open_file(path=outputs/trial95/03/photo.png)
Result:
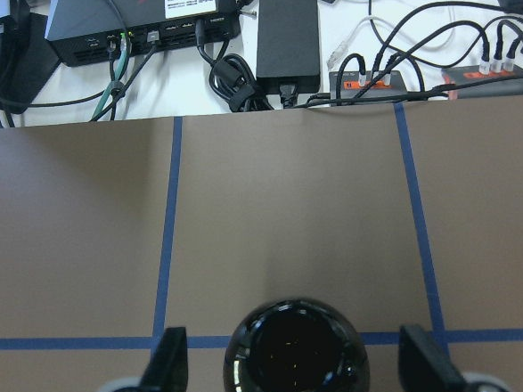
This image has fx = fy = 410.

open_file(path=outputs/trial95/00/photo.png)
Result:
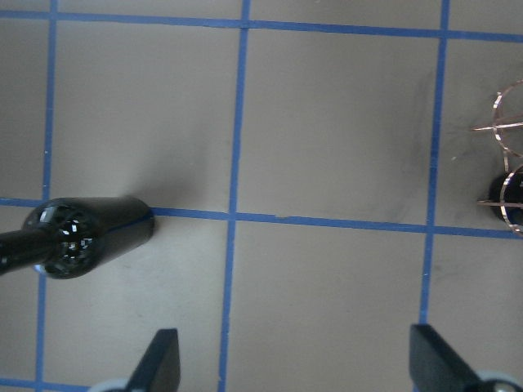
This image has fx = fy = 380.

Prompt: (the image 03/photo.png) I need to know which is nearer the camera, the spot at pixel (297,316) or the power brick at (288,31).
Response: It looks like the spot at pixel (297,316) is nearer.

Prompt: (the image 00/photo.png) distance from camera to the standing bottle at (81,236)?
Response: Around 319 millimetres.

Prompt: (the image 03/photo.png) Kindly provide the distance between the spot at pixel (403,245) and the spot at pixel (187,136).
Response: I'd say 247 millimetres.

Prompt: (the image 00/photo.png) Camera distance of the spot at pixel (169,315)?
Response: Depth: 482 millimetres.

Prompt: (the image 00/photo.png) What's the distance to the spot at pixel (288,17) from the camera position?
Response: It's roughly 465 millimetres from the lens.

